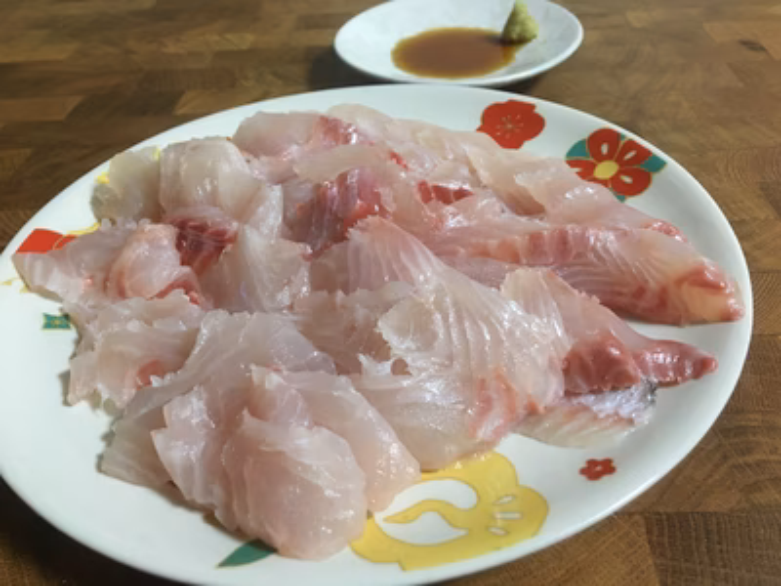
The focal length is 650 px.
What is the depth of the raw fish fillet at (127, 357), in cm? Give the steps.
Opposite edges: (76, 312), (204, 312)
Actual size ~ 3.9 cm
Size in pixels = 204 - 76 = 128 px
Depth = focal length * actual size / size in pixels = 650 * 3.9 / 128 = 19.8 cm
